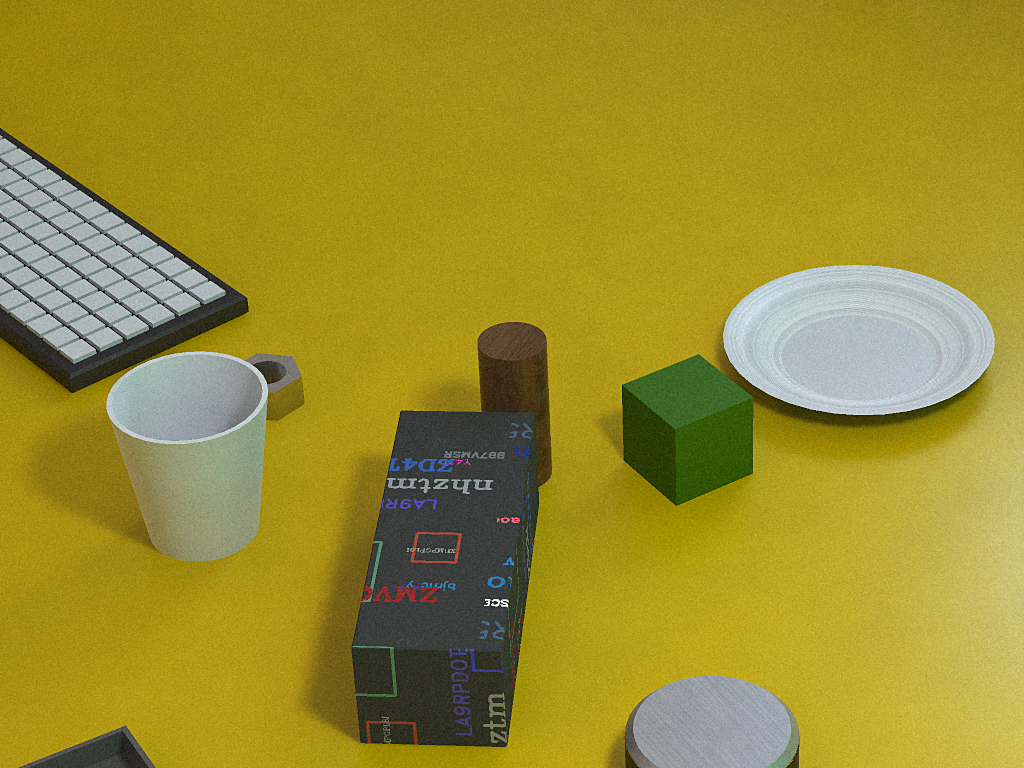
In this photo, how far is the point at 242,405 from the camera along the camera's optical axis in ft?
5.163

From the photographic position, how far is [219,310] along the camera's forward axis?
5.743ft

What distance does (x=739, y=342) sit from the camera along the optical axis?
66.56 inches

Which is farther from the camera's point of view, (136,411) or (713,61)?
(713,61)

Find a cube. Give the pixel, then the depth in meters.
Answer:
(687,429), 1.562 meters

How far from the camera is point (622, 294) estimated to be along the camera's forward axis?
176.8 cm

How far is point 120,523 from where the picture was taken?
1596 mm

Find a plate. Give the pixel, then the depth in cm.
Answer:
(858, 340), 170.8 cm

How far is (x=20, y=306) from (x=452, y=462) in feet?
1.222

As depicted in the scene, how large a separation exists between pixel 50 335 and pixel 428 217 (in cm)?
27.2

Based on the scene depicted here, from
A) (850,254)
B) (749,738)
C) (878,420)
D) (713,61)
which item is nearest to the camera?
(749,738)

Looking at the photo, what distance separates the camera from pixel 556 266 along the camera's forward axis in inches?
70.80

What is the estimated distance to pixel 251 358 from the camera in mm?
1690

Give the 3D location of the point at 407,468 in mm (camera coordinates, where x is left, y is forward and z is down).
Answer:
(56, 1519, 45)

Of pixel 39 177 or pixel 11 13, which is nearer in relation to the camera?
pixel 39 177

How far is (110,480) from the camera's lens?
5.347ft

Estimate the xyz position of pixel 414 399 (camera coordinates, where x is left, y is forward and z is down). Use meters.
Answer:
(0.058, 1.684, 0.009)

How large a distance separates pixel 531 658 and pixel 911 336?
36.5 cm

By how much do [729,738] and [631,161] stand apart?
2.029 ft
